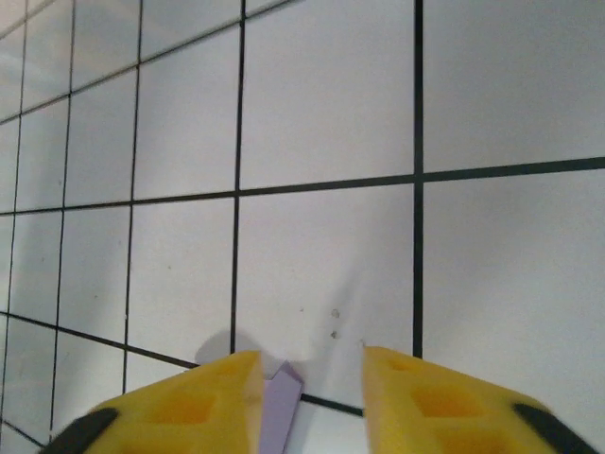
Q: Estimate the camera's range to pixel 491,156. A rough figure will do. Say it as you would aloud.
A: one hundred thirty-nine millimetres
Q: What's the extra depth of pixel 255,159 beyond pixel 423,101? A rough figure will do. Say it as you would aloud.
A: forty-seven millimetres
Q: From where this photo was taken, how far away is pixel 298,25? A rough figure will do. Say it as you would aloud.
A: one hundred ninety-one millimetres
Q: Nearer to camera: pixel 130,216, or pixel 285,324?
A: pixel 285,324
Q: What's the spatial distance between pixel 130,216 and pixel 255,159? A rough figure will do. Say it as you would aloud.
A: one hundred seventeen millimetres
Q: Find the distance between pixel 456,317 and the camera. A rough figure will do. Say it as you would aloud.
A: one hundred forty-two millimetres
